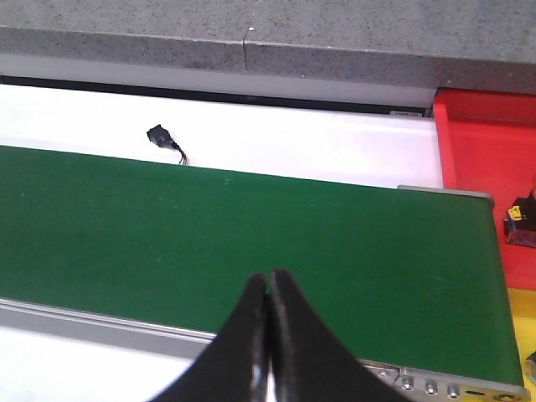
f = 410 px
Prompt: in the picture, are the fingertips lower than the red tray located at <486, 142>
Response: Yes

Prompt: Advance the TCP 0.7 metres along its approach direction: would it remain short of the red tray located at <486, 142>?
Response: No

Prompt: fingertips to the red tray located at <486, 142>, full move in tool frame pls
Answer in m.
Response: Right: 0.247 metres; down: 0.044 metres; forward: 0.369 metres

